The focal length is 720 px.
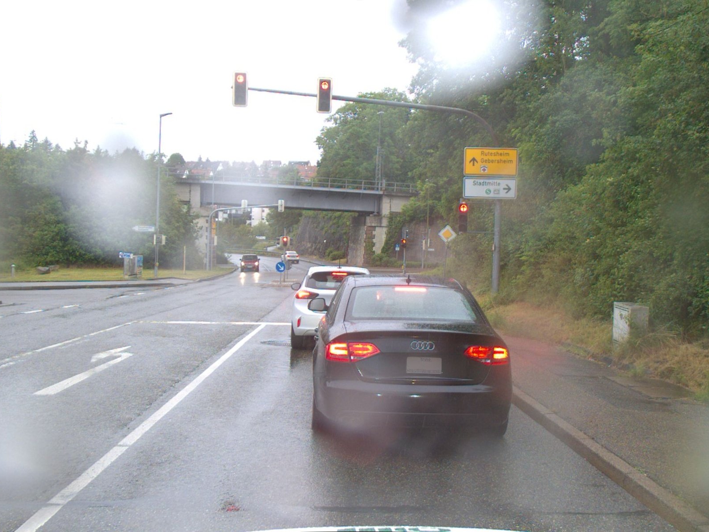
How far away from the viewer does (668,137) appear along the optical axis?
11.3 meters

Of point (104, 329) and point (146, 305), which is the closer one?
point (104, 329)

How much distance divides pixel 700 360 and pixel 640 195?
3.94 m

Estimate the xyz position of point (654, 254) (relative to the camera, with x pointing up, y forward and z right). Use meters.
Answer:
(0.18, 12.00, 5.04)

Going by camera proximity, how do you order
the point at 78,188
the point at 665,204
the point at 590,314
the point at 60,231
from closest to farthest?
the point at 665,204 < the point at 590,314 < the point at 60,231 < the point at 78,188

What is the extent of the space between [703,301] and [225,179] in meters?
69.4

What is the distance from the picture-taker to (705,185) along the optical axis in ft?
35.0

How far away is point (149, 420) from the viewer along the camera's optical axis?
267 inches

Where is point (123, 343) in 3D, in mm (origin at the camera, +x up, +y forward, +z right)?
(-1345, 13030, -4205)

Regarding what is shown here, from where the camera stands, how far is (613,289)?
43.5 ft

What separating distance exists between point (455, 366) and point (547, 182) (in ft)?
64.6

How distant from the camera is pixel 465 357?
5.70 meters

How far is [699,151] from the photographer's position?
10.8 meters

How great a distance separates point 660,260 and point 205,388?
7860 millimetres

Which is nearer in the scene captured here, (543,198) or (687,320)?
(687,320)

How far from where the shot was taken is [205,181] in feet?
249

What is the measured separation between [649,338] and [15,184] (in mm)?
59227

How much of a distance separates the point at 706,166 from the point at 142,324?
1250 centimetres

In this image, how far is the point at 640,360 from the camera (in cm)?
1075

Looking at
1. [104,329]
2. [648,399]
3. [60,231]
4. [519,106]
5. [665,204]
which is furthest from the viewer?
[60,231]

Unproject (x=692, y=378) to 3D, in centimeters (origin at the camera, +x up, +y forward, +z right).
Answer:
(-142, 948, 448)

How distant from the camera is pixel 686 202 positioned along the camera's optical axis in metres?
11.2

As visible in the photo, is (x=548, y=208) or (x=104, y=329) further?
(x=548, y=208)
